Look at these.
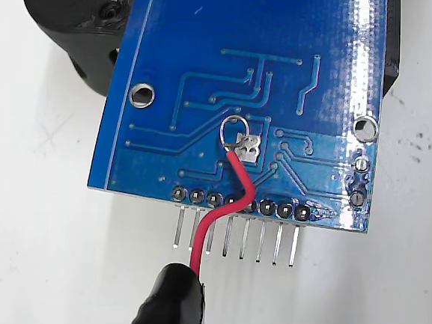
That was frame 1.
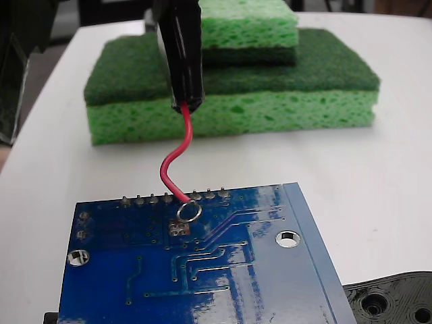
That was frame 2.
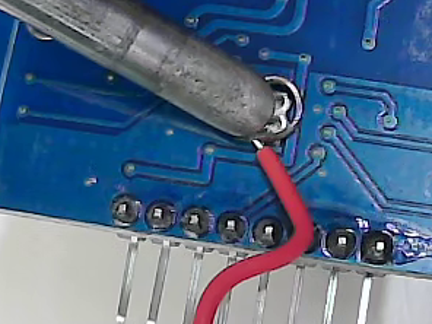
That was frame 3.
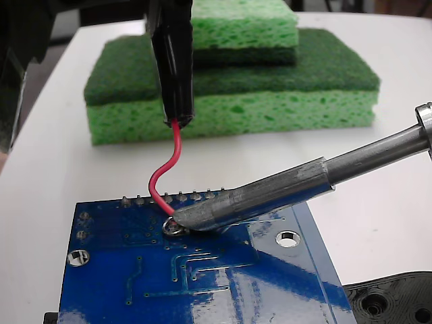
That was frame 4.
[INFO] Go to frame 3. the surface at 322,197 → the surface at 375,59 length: 2 cm
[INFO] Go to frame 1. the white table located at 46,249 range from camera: 24 cm
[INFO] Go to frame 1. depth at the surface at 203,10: 17 cm
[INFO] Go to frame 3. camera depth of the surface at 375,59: 15 cm
